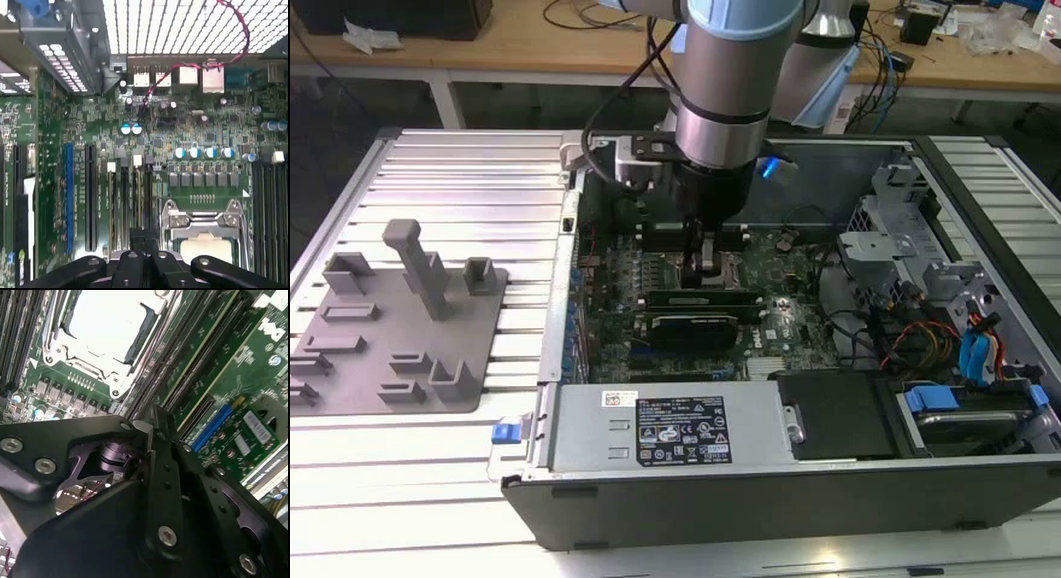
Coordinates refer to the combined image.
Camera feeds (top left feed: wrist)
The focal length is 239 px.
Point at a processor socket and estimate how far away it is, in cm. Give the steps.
Location: (206, 237)
Opposite edges: (161, 234), (247, 234)
Apparent size = 247 - 161 = 86 px
Physical size: about 7.5 cm
Depth = focal length * physical size / apparent size = 239 * 7.5 / 86 = 20.8 cm
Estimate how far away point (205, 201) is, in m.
0.205
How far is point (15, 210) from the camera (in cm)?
13.7
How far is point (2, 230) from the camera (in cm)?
20.3
